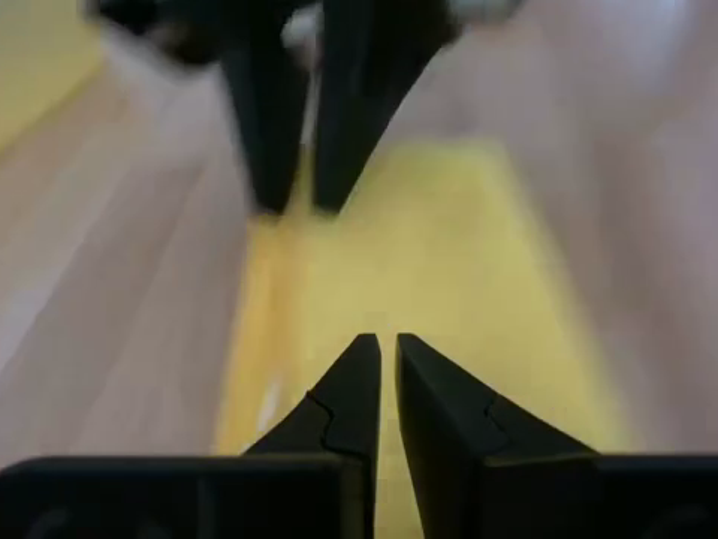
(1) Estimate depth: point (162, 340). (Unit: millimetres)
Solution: about 184 millimetres
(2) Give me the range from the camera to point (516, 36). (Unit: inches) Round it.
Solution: about 12 inches
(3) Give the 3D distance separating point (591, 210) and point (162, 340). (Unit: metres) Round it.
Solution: about 0.18 metres
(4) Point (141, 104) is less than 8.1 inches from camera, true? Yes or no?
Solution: no
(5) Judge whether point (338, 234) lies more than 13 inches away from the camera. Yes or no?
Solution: no
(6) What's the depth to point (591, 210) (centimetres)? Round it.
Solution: about 20 centimetres
